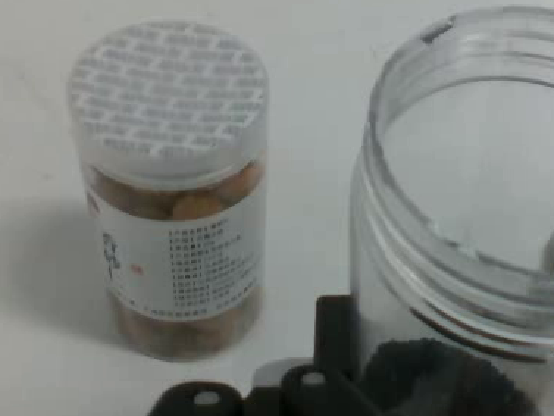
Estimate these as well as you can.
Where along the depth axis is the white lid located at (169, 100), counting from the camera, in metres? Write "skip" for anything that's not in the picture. The depth is 0.288 metres.
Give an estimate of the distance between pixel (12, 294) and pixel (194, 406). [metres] Around 0.262 metres, point to point.
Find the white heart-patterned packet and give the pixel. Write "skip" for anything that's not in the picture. skip
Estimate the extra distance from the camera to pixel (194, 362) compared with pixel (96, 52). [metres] 0.065 metres, approximately.
